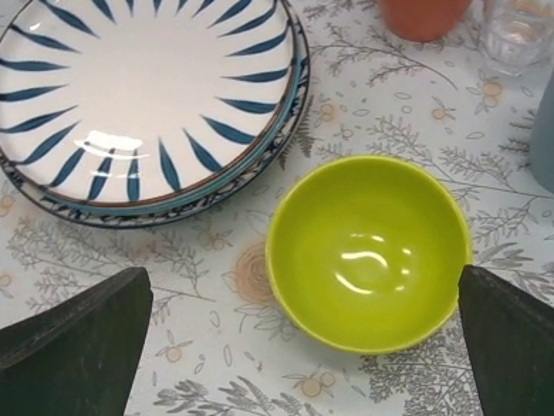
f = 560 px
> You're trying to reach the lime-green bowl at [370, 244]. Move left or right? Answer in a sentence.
To line up with the lime-green bowl at [370, 244], the gripper must shift right.
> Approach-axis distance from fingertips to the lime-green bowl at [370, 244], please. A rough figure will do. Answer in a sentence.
The lime-green bowl at [370, 244] lies ahead of the gripper tips, along the gripper axis, by 12 cm.
